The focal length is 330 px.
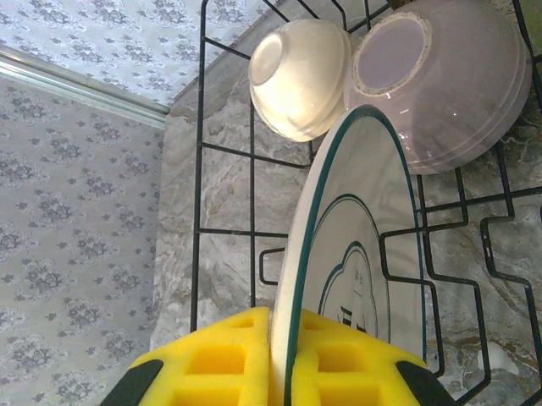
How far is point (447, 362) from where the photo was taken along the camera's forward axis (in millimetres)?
226

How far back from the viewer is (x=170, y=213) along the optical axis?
0.59 m

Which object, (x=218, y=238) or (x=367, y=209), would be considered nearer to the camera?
(x=367, y=209)

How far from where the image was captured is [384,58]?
195 millimetres

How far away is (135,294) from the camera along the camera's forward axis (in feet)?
2.06

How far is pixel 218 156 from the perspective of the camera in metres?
0.50

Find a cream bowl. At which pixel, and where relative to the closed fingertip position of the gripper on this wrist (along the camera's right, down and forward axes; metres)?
[301,76], offset (0.020, -0.140, 0.181)

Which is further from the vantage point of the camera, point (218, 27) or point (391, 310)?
point (218, 27)

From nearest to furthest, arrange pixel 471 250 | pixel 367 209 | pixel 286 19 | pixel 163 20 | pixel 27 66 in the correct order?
1. pixel 367 209
2. pixel 471 250
3. pixel 286 19
4. pixel 163 20
5. pixel 27 66

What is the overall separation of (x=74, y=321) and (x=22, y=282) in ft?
0.33

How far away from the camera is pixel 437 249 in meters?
0.24

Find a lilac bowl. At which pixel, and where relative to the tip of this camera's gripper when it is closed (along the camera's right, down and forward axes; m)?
[440,80], offset (0.087, -0.101, 0.083)

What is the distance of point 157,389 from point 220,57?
0.58m

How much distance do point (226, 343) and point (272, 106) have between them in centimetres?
25.2

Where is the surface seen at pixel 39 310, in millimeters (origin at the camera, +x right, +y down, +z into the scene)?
(-374, 170, 521)

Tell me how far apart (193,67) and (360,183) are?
536 mm

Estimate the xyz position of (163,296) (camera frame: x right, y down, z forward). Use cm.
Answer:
(-18.9, 15.7, 55.8)

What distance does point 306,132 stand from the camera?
0.30 meters

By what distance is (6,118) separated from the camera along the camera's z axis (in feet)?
1.79
